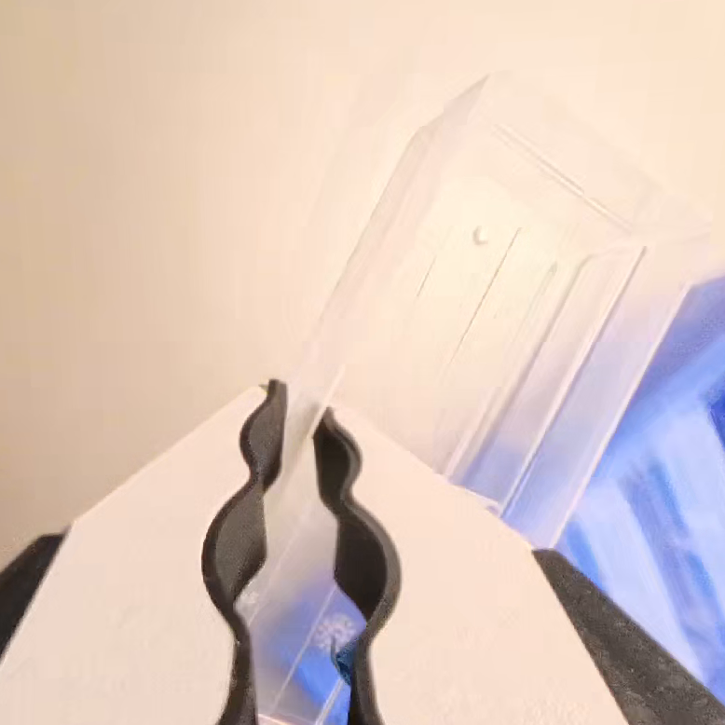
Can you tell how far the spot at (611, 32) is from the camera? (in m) 0.391 m
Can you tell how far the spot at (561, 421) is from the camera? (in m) 0.174 m
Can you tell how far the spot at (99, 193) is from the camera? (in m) 0.288 m
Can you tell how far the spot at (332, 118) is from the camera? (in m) 0.329 m
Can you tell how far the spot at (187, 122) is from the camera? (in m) 0.304 m
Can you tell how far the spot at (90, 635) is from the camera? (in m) 0.076 m
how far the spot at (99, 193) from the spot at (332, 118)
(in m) 0.102 m
